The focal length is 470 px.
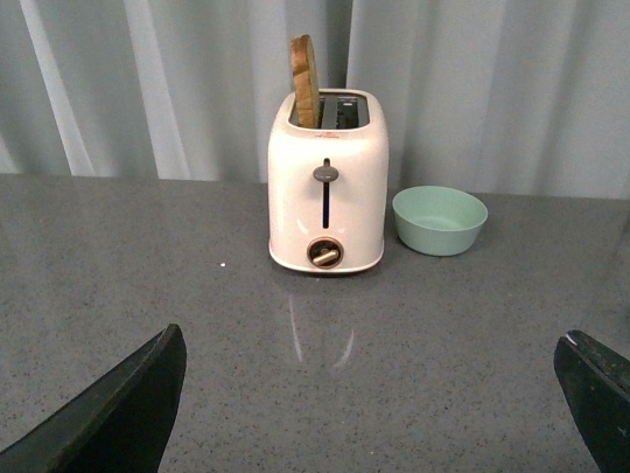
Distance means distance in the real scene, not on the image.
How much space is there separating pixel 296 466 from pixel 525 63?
0.597 metres

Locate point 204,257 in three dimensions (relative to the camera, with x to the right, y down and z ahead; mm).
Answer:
(-135, 26, 576)

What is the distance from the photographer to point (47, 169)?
80.4 cm

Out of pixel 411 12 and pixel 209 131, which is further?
pixel 209 131

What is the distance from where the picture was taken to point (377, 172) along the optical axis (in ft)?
1.535

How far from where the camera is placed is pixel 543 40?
627 mm

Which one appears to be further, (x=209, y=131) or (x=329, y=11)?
(x=209, y=131)

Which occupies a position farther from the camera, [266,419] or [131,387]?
[266,419]

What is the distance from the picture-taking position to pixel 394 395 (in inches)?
15.34

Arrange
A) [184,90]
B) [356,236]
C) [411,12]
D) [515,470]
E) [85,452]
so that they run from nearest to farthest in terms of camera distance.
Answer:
[85,452], [515,470], [356,236], [411,12], [184,90]

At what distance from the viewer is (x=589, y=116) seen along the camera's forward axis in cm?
67.0

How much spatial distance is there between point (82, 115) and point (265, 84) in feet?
0.945

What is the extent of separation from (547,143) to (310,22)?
39.7cm

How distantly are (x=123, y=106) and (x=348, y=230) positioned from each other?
1.498 feet

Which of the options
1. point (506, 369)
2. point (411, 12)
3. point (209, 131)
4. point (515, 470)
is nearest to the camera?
point (515, 470)

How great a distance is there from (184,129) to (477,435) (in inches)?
22.55

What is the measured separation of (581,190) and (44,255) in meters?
0.784

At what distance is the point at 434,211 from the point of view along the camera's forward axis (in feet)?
2.135

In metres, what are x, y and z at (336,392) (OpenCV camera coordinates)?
(0.018, 0.133, 0.391)

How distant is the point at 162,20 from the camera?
0.619 metres

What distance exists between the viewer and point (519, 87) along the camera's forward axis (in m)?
0.661

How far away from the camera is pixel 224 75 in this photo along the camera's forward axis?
27.58 inches

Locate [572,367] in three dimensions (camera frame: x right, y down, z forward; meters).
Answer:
(0.052, 0.026, 0.092)
